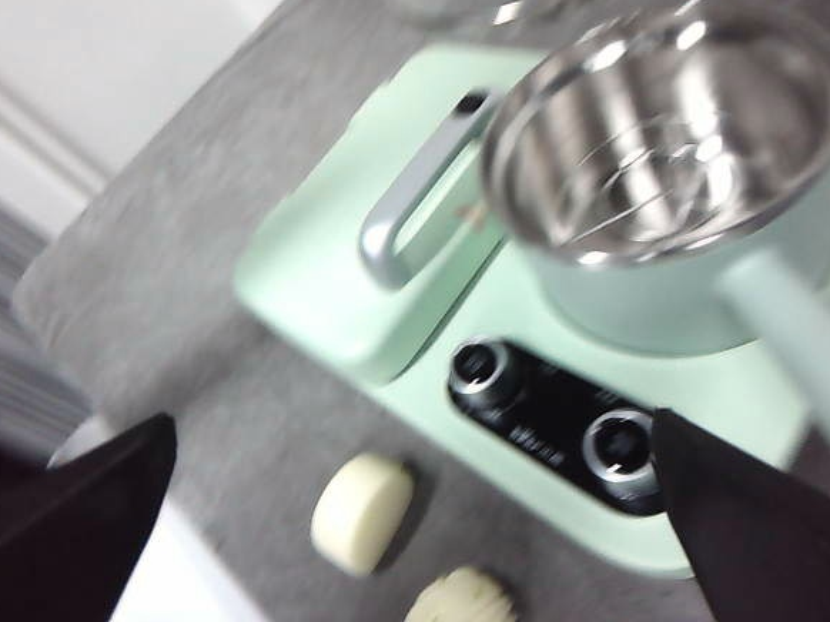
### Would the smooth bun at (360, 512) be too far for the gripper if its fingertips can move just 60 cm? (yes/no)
no

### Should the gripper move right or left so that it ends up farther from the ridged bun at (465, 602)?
left

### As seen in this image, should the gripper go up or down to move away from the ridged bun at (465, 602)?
up

